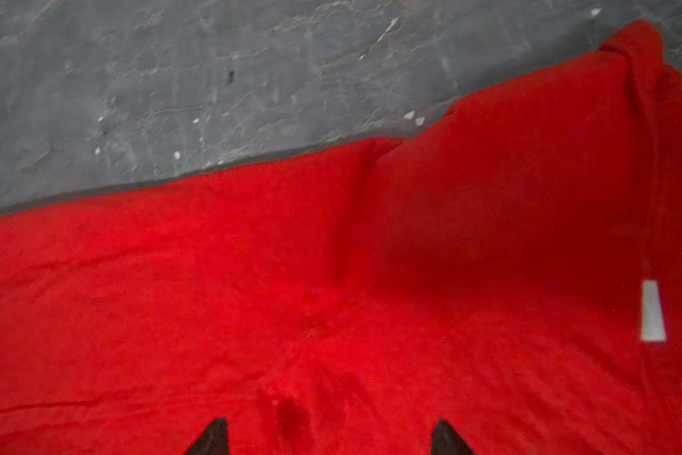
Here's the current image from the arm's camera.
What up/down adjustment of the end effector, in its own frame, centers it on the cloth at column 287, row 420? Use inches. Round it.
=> Down: 3 inches.
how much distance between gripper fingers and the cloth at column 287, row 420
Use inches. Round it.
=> Approx. 4 inches.
